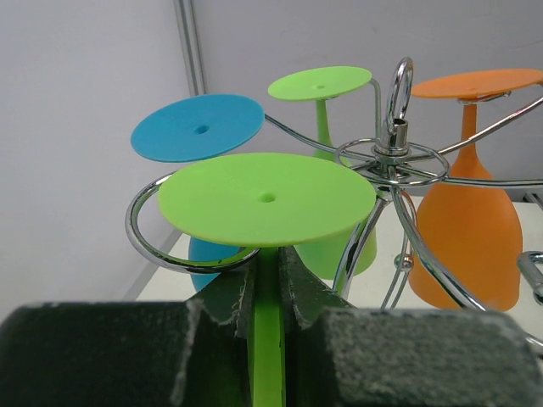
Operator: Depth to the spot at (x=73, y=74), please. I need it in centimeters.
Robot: Looks like 42.4 centimeters.
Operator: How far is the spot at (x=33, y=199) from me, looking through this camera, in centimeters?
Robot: Approximately 38.0 centimeters.
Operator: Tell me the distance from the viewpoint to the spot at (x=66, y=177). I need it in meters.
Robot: About 0.423 meters.
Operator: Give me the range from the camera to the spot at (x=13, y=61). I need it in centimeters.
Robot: The camera is 34.8 centimeters from the spot at (x=13, y=61).
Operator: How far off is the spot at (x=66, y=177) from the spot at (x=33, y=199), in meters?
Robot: Somewhere around 0.054 meters.
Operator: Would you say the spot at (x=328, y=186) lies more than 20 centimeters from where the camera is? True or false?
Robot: false
